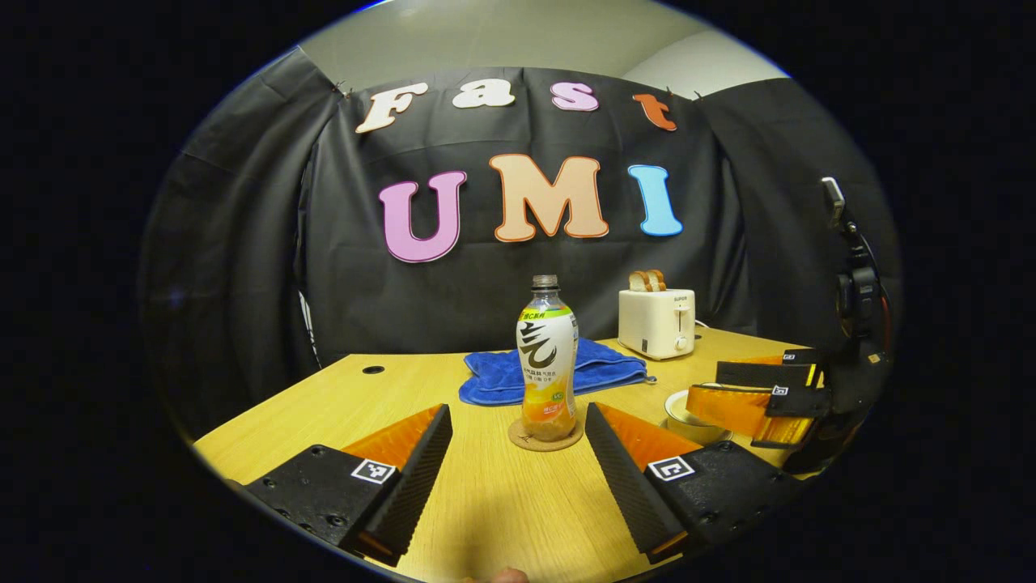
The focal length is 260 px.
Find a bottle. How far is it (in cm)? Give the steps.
Location: (548, 329)
Endpoints: (520, 357), (575, 357)
Size in pixels = 575 - 520 = 55 px
True size ≈ 5.3 cm
Distance from the camera = focal length × true size / size in pixels = 260 × 5.3 / 55 = 25.1 cm
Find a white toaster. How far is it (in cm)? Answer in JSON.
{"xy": [656, 312], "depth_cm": 49.9}
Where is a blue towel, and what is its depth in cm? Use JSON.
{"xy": [605, 369], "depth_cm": 41.8}
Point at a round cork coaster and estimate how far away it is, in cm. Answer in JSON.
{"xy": [527, 442], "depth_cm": 24.9}
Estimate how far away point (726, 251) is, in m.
0.69
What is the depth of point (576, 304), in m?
0.78
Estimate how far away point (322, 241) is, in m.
0.64
